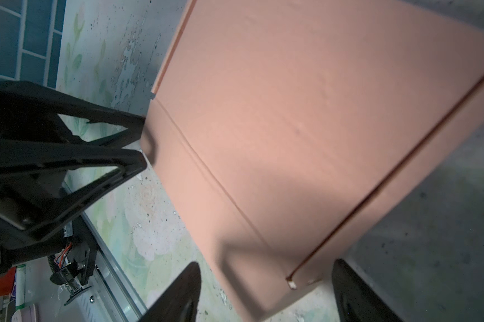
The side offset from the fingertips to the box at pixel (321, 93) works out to 2.5 cm right.
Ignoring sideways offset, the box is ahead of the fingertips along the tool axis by 1.9 cm.
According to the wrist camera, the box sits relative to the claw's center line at 7.6 cm up.
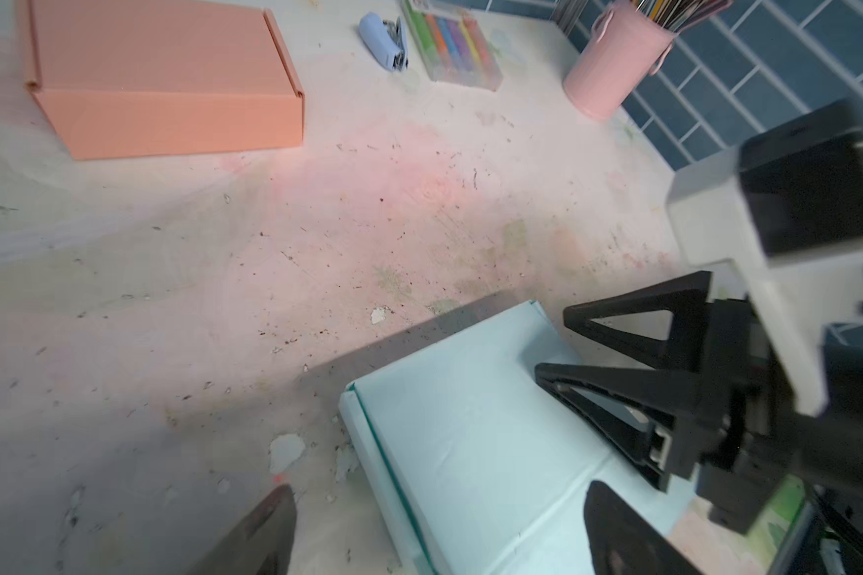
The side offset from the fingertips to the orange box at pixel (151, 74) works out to 18.5 cm left.
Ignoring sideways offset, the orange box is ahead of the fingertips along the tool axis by 20.3 cm.
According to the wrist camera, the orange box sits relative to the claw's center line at 11.8 cm up.
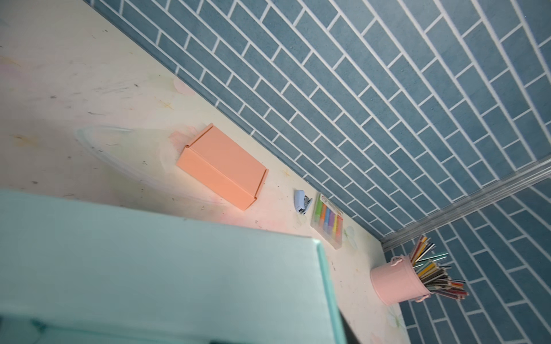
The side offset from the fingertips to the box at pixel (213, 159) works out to 11.8 cm left.
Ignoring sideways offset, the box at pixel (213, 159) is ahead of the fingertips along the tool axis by 27.1 cm.
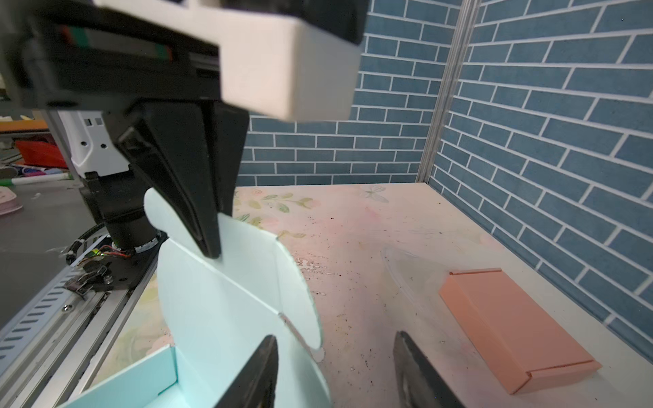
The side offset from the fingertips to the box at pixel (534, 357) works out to 24.1 cm right.
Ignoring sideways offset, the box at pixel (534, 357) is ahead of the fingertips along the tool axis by 10.6 cm.
